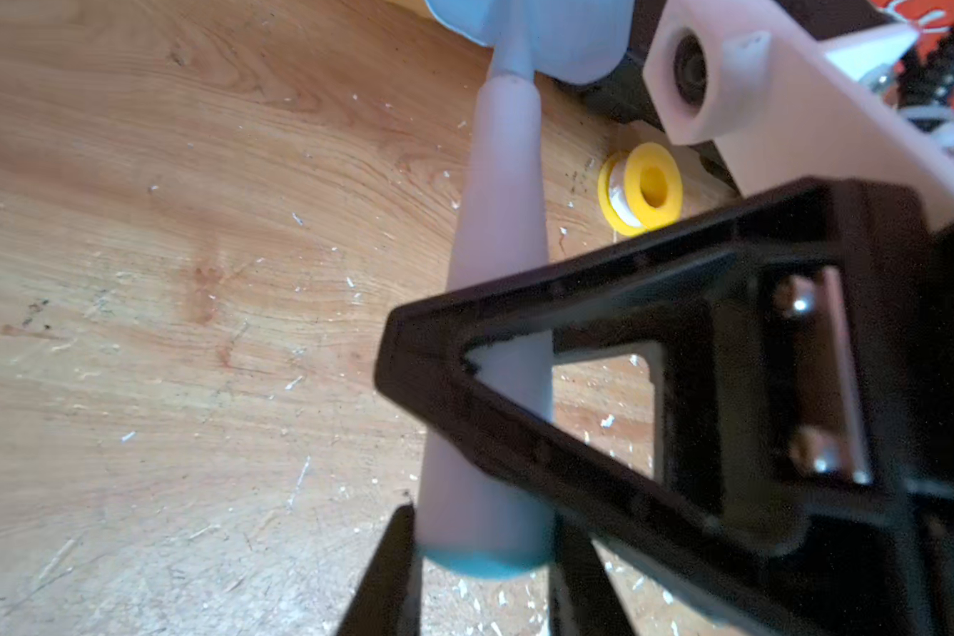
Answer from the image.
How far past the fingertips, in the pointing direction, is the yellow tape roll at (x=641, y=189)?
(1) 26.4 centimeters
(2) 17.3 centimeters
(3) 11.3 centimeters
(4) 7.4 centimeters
(1)
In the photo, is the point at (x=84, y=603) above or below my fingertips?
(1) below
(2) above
(1)
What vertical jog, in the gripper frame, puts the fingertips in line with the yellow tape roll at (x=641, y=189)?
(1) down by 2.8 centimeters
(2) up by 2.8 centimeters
(1)
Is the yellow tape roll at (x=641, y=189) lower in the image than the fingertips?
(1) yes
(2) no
(2)
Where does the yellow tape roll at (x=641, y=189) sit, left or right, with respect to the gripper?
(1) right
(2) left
(1)
